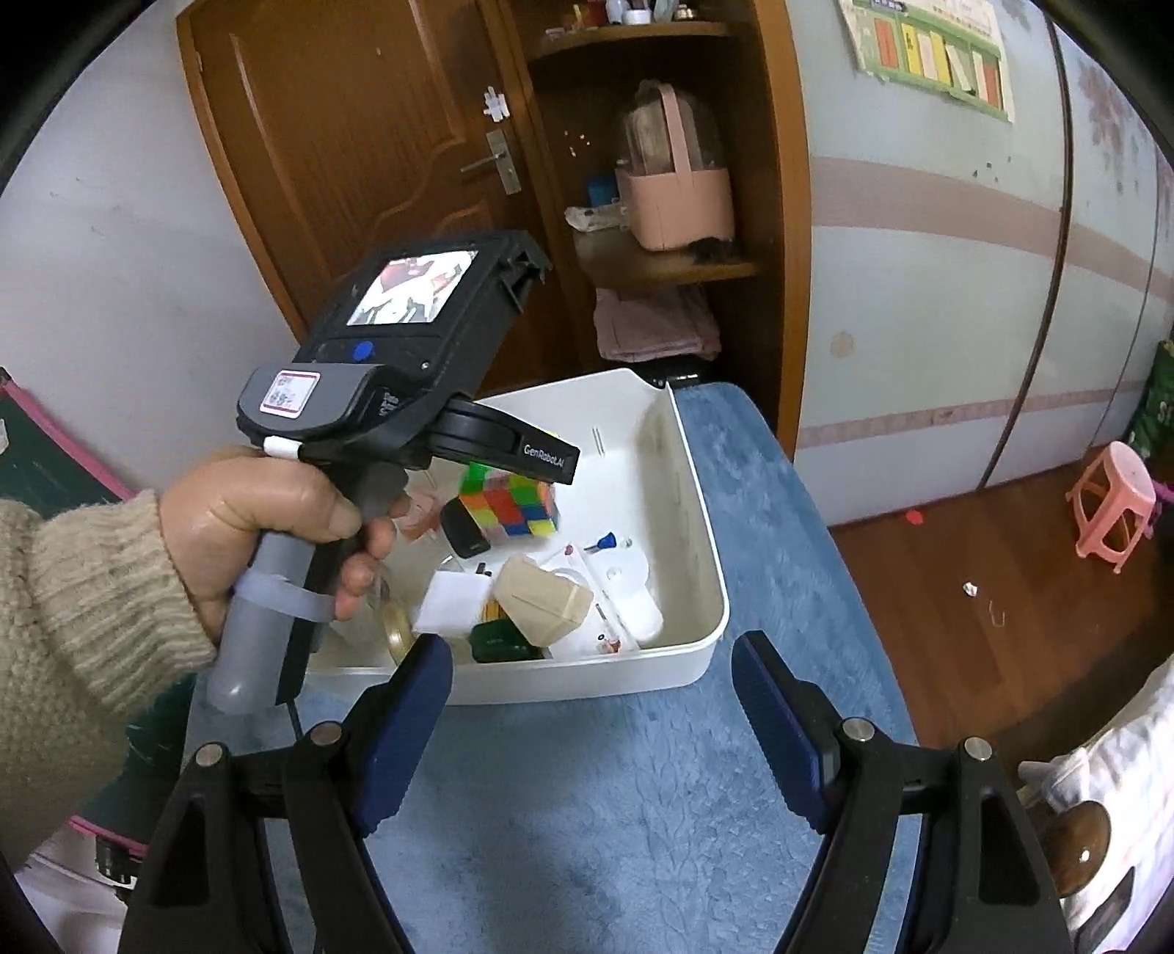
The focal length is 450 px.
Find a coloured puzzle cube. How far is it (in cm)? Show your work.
Pixel: (507, 505)
Edges: (458, 495), (558, 524)
Apparent size = √((558 − 458)² + (524 − 495)²) = 104 px
True size ≈ 7.7 cm
Depth = focal length × true size / apparent size = 450 × 7.7 / 104 = 33.3 cm
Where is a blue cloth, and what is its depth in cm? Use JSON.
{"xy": [621, 823], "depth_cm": 22.2}
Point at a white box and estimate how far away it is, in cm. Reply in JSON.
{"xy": [633, 485], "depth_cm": 38.9}
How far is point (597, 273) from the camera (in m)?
0.669
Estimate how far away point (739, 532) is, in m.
0.336
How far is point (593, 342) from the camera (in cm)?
125.5
